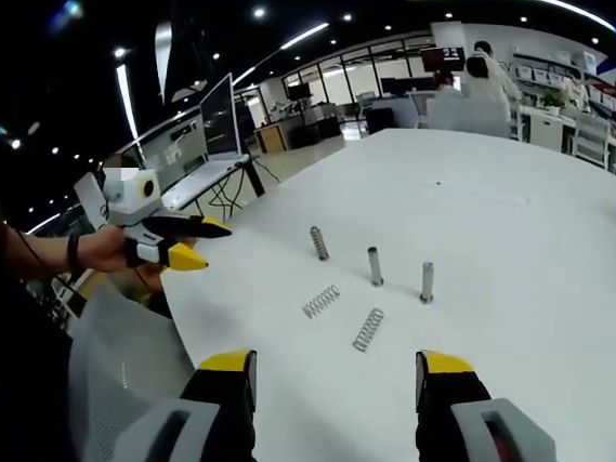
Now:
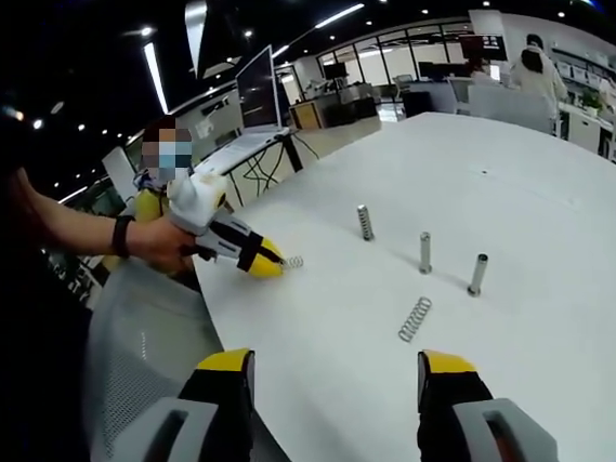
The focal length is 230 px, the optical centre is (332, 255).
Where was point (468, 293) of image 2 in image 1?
[420, 301]
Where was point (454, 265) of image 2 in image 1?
[405, 276]
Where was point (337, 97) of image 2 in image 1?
[301, 119]
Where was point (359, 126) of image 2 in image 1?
[324, 145]
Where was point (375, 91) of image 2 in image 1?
[338, 110]
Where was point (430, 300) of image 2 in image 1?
[382, 311]
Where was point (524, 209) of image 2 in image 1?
[478, 214]
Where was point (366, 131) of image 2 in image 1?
[329, 151]
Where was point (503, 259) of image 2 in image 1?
[455, 264]
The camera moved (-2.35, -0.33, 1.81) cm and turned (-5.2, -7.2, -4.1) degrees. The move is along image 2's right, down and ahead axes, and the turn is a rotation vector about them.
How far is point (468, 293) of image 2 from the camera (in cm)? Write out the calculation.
Same point in image 1: (420, 301)
Lens distortion: too large to triangulate
Depth ≈ 23.2 cm
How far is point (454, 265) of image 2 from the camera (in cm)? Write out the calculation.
Same point in image 1: (405, 276)
Lens distortion: too large to triangulate
Depth ≈ 26.7 cm
